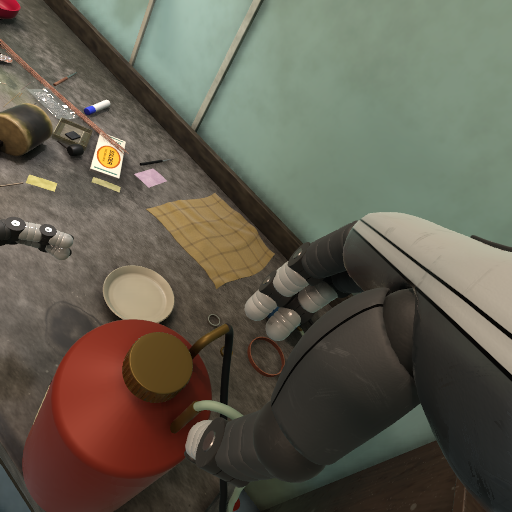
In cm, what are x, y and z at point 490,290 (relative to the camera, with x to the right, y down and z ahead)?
(4.2, 0.6, 6.4)

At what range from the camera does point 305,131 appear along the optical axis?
708 millimetres

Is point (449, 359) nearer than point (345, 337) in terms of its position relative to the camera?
Yes

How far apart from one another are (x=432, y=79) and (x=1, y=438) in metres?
0.728

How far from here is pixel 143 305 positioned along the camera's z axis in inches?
19.65

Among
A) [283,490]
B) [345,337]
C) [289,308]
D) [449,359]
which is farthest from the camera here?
[283,490]

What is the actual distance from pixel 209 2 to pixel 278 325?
2.593 ft

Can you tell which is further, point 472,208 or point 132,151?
point 132,151

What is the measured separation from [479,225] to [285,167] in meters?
0.374

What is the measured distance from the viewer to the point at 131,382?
24.0cm

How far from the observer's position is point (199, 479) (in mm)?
399

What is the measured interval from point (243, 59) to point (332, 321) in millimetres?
773

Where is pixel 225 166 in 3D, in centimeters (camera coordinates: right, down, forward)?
(-6.8, -19.9, 79.6)

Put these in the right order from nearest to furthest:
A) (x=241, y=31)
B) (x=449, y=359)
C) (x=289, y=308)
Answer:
(x=449, y=359)
(x=289, y=308)
(x=241, y=31)

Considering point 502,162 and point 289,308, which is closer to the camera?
point 289,308

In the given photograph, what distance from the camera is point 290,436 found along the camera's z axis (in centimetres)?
9.0

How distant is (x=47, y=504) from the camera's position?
0.302 meters

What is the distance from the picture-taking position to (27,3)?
90.2 cm

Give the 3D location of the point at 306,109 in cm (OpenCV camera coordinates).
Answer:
(9.8, -28.5, 69.4)

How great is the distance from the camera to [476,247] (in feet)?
0.268

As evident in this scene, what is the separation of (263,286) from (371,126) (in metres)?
0.553

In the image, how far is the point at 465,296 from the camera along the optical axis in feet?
0.219

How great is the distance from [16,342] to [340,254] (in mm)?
397
